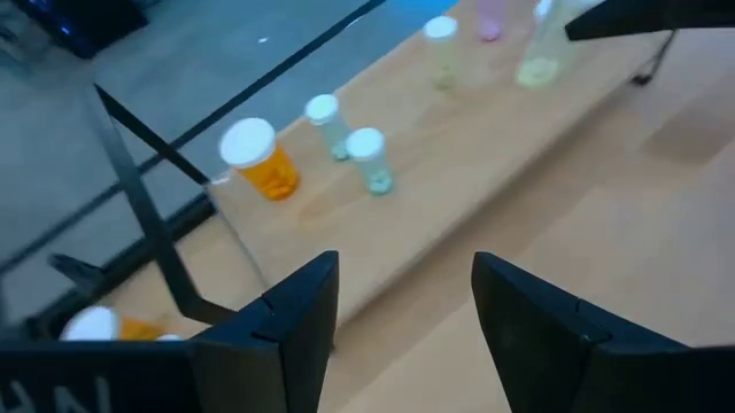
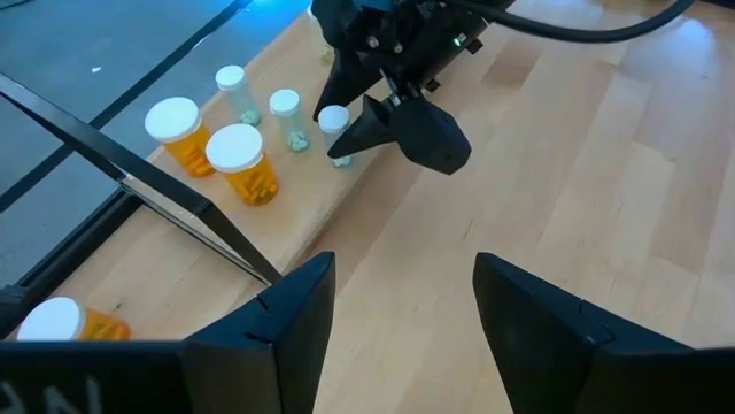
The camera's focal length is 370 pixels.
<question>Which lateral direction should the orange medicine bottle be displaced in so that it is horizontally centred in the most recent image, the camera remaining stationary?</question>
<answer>Right</answer>
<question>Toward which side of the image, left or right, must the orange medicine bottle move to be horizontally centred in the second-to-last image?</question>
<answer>Right</answer>
